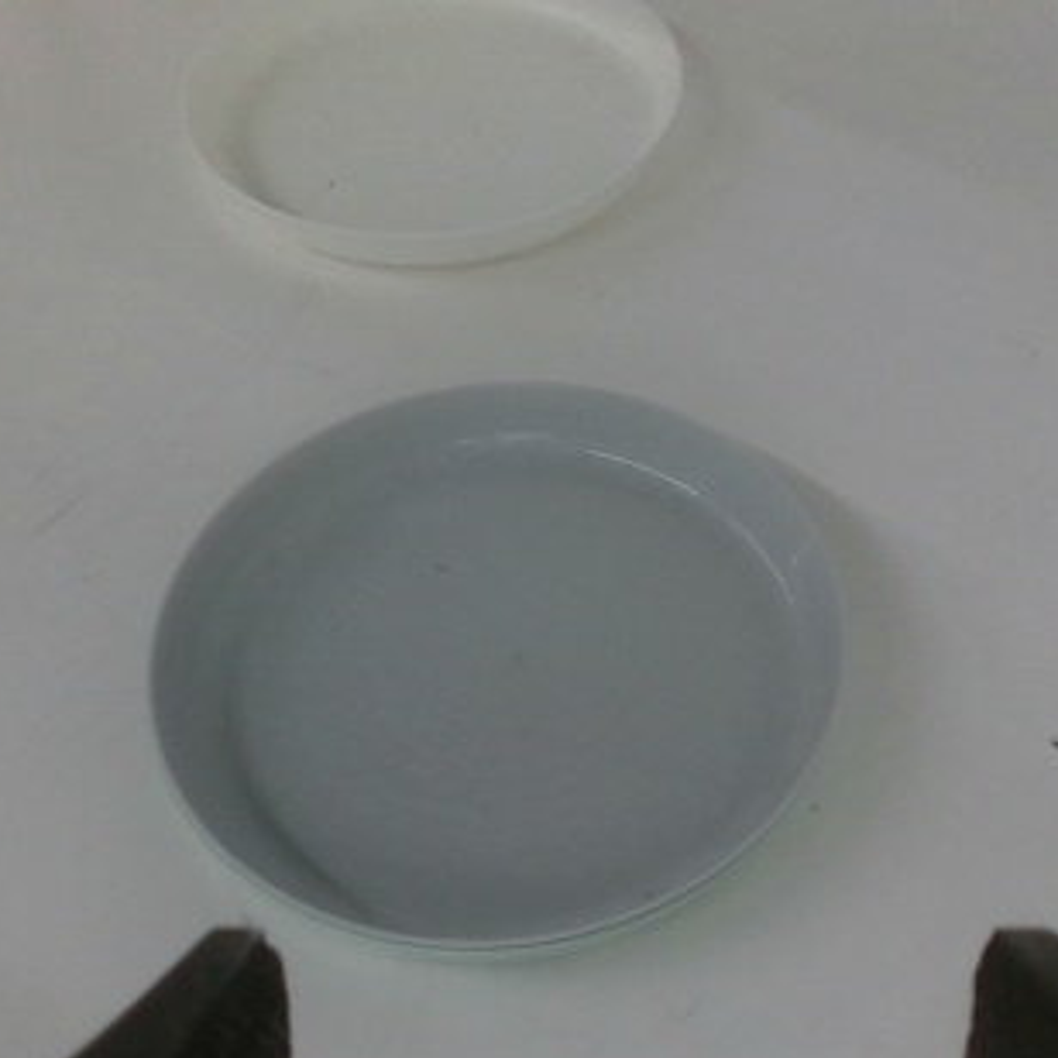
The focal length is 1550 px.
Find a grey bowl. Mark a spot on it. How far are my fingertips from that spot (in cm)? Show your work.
Where the fingertips would meet: pixel (636, 1029), depth: about 11.9 cm
Grey bowl: pixel (499, 637), depth: about 43.2 cm
Ahead = object depth - fingertip depth = 43.2 - 11.9 = 31.3 cm
Right of the fingertips: about -2.1 cm
Down from the fingertips: about -2.5 cm
Straight-line distance = sqrt(ahead^2 + right^2 + down^2) = sqrt(31.3^2 + (-2.1)^2 + (-2.5)^2) = 31.5 cm
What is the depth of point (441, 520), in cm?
45.8
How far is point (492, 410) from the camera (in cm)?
46.9
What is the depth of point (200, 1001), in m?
0.099
